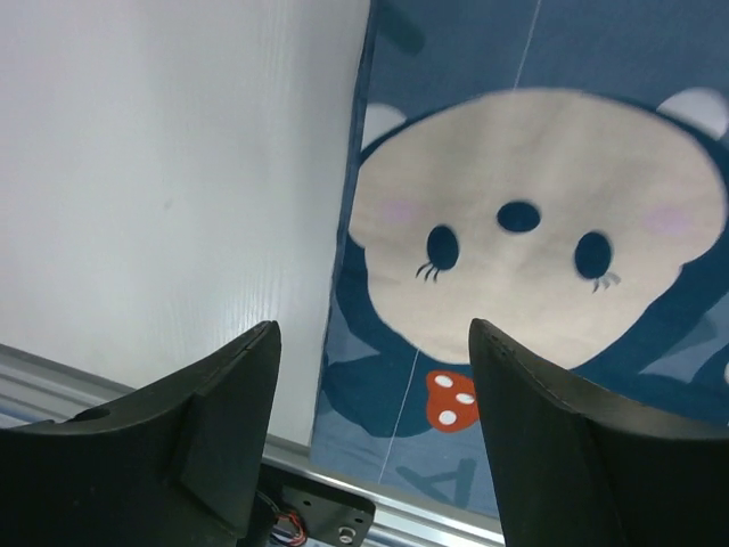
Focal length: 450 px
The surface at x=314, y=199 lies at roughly 7.5in from the camera.
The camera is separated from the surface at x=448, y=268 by 7.5in.
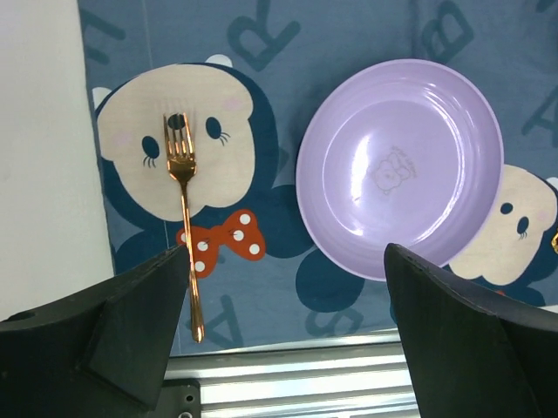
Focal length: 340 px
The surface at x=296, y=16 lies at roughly 11.4in from the camera.
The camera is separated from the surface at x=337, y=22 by 11.6in.
